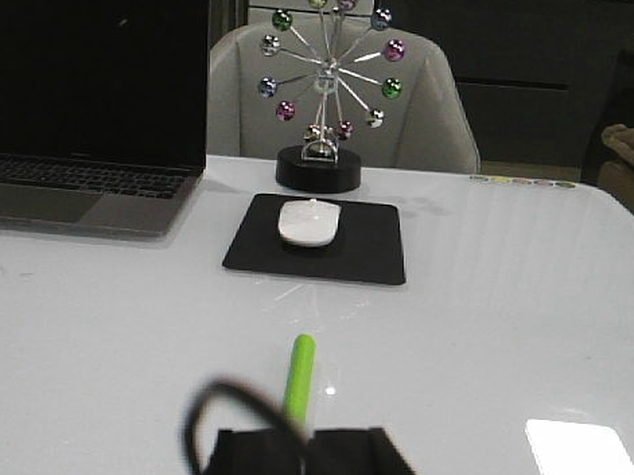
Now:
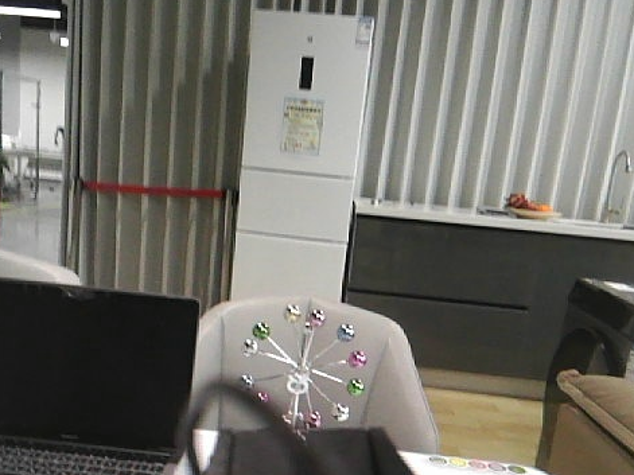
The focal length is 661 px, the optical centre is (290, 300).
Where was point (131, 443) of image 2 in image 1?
[146, 160]
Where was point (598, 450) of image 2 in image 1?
out of view
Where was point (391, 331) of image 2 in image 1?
[429, 51]
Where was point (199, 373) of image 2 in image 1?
[216, 103]
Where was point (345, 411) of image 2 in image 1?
[379, 115]
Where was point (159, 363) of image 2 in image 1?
[169, 66]
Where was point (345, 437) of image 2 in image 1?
on the gripper
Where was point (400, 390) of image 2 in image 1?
[438, 112]
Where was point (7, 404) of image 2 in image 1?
[9, 119]
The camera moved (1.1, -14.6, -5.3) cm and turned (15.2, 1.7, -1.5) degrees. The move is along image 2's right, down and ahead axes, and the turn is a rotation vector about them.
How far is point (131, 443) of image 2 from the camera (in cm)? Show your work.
Same point in image 1: (146, 160)
Lens distortion: small
Corrected for the turn = (146, 160) rotated by (-15.2, -1.7, 1.5) degrees = (130, 333)
Parallax in y = 333 - 443 = -110 px
Pixels from centre = 333 - 300 = 33 px
Depth = (focal length * move down - pixels from centre * move ahead) / parallax = (661 * (-14.6) - 33 * (-5.3)) / (-110) = (-9650.6 - (-174.9)) / (-110) = -9475.7 / (-110) = 86.1 cm
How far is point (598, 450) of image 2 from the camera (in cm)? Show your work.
Same point in image 1: out of view, so can't triangulate
Depth: about 150.4 cm
